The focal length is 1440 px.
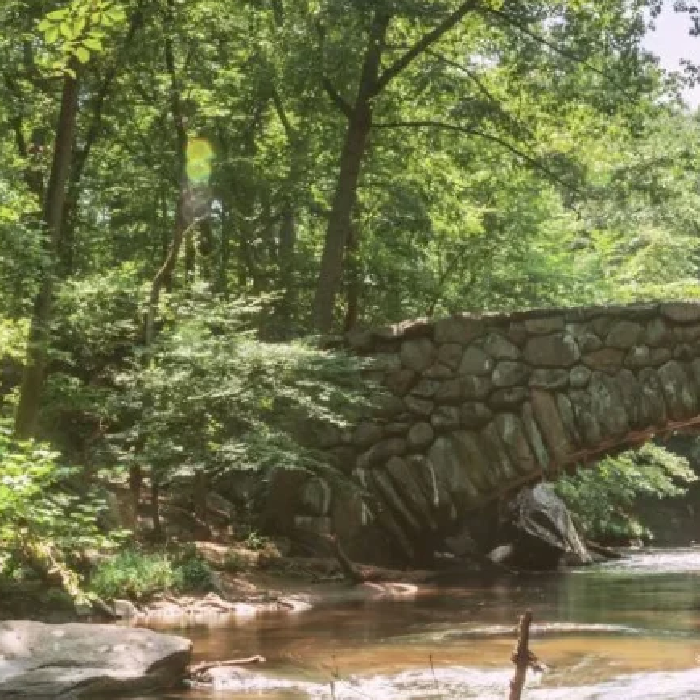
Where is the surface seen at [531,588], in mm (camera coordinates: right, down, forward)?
(1959, 2572, 15383)

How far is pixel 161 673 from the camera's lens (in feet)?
25.0

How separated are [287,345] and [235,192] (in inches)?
173

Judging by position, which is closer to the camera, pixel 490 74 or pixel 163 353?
pixel 163 353

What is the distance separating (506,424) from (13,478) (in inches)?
250

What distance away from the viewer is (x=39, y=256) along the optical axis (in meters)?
12.0

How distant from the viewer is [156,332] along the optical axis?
13.7 metres

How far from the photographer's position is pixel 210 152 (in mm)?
16513

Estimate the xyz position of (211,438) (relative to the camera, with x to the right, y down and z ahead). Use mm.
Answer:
(-1188, 777, 12762)

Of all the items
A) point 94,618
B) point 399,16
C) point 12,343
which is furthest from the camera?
point 399,16

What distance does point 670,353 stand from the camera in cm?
1540

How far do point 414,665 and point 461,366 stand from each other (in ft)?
21.8

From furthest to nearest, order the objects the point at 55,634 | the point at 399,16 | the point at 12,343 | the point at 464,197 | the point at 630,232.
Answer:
the point at 630,232
the point at 464,197
the point at 399,16
the point at 12,343
the point at 55,634

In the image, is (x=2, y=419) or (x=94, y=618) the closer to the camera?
(x=94, y=618)

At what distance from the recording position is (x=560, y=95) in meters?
17.1

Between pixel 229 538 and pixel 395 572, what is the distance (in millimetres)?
1810

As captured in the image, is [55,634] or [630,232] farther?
[630,232]

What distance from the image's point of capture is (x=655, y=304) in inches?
608

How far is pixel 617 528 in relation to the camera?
2432cm

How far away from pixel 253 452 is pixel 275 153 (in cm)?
605

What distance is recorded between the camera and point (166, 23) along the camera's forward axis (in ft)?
49.0

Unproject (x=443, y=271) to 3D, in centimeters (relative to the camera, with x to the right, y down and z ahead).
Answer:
(132, -110, 2025)

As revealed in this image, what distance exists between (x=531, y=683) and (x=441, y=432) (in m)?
6.76
